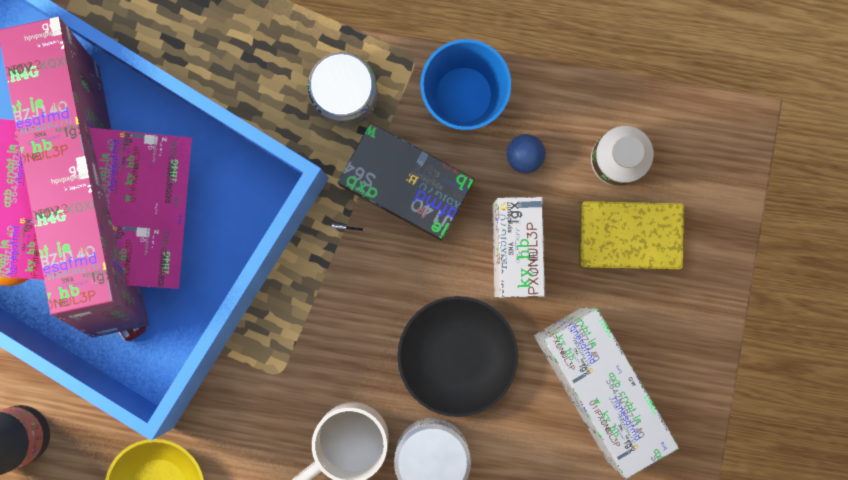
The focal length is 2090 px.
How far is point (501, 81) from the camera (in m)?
2.060
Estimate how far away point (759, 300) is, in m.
2.945
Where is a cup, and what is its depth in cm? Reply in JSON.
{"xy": [465, 84], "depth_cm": 213.3}
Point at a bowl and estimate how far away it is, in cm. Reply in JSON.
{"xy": [457, 356], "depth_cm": 212.6}
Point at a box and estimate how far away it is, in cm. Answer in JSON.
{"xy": [68, 177], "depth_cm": 189.1}
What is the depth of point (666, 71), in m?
2.953
